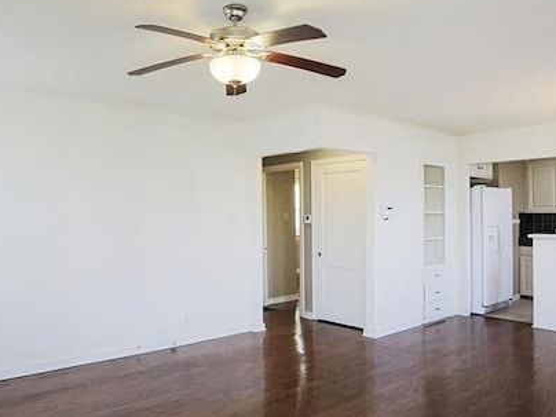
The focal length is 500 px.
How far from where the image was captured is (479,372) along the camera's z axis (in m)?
4.45

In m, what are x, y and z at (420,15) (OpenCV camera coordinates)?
(0.77, -1.04, 2.75)

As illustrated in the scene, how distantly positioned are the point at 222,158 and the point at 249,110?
757 mm

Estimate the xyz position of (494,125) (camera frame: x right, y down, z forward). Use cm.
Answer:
(257, -98, 610)

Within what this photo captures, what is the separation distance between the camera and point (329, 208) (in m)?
6.40

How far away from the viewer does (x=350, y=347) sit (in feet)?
17.2

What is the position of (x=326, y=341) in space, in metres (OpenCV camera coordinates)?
(0.52, 1.45, 5.47)

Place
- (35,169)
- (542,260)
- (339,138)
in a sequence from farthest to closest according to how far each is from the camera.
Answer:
(542,260), (339,138), (35,169)

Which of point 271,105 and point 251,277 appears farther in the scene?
point 251,277

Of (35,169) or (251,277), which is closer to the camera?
(35,169)

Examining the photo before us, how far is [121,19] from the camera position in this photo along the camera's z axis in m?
2.72

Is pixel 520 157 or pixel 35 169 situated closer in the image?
pixel 35 169

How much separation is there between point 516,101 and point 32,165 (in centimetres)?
446

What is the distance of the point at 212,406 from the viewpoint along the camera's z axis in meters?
3.61

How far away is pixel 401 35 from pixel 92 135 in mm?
2993

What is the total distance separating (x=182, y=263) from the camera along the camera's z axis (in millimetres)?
5302

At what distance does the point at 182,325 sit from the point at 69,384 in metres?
1.44

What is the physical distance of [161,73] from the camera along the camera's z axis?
3770 mm

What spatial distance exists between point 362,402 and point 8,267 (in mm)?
3104

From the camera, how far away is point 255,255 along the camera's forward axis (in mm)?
5941

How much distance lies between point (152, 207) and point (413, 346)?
3075 millimetres

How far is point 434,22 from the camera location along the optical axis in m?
2.85

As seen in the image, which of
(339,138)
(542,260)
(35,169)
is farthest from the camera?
(542,260)
